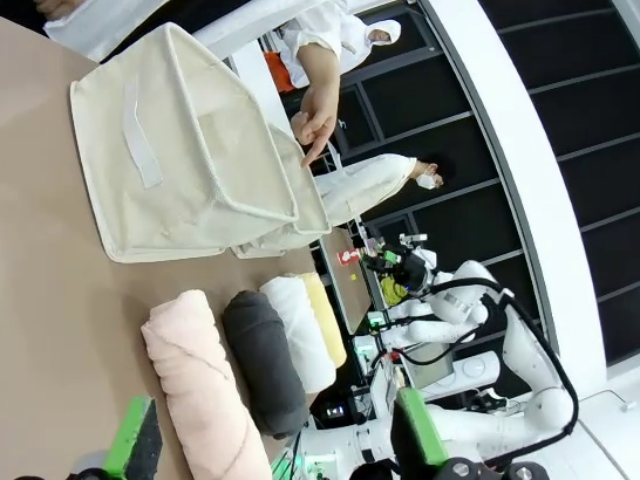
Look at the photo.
I'd like to know the width of the grey towel @ (253, 326). A rough figure will do.
I'd estimate 3 inches.
I'd like to know the distance between the grey towel @ (253, 326) and the pale pink towel @ (217, 431). A rough figure will do.
They're about 8 inches apart.
At what distance from the camera does the pale pink towel @ (217, 431) appear? A rough figure will do.
It's about 15 inches away.
How far does the grey towel @ (253, 326) extend at its longest? A rough figure will do.
around 8 inches
How far off is the grey towel @ (253, 326) from whoever took this picture? A rough figure will do.
I'd say 22 inches.
